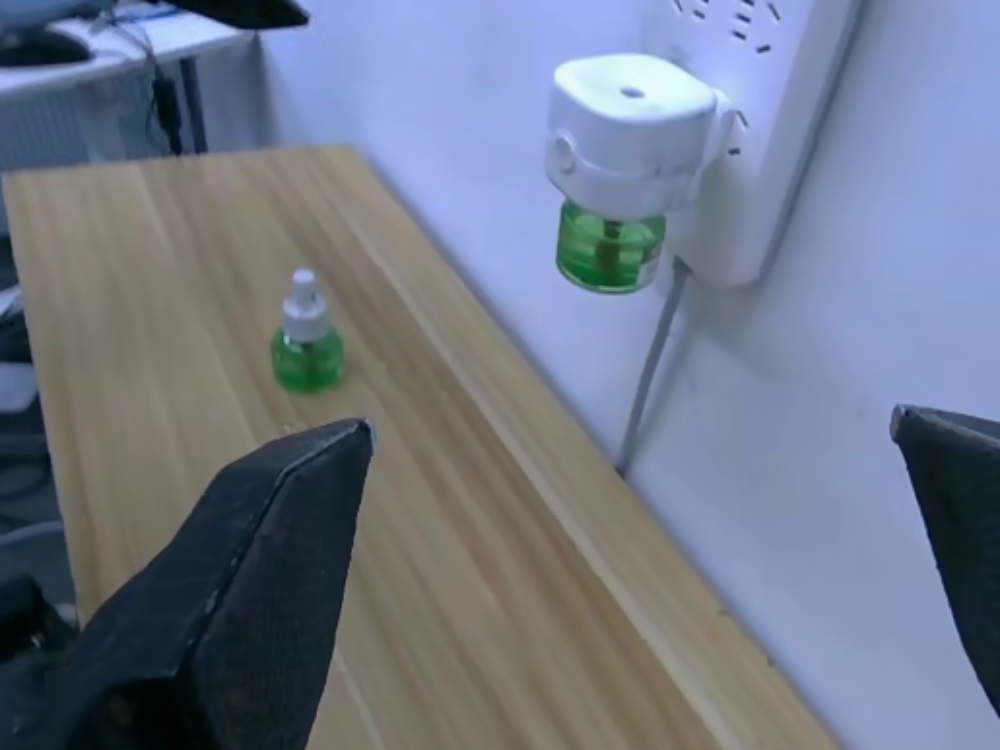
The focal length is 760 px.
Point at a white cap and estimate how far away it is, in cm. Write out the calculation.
Location: (307, 325)
Endpoints: (307, 269), (307, 342)
Apparent size = 342 − 269 = 73 px
Real size ≈ 4.5 cm
Depth = focal length × real size ÷ apparent size = 760 × 4.5 ÷ 73 = 46.8 cm
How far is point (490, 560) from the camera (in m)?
0.401
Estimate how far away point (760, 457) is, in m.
0.390
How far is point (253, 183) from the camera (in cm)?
66.3
